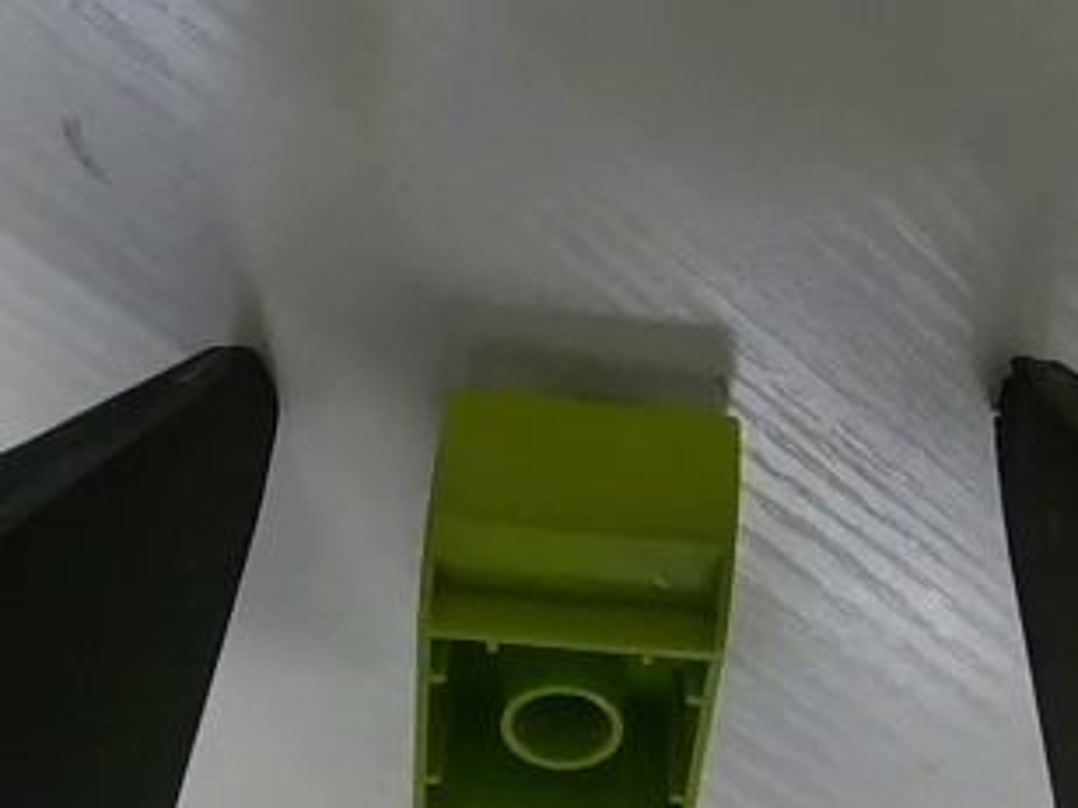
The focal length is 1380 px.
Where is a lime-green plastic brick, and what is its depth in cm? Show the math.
Location: (582, 515)
Edge pixels: (420, 604), (727, 629)
Size in the image = sqrt((727 - 420)^2 + (629 - 604)^2) = 308 px
Physical size ≈ 3.1 cm
Depth = focal length * physical size / size in the image = 1380 * 3.1 / 308 = 13.9 cm
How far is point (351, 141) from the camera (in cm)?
13.7
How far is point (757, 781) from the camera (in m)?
0.18
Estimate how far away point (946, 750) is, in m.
0.18
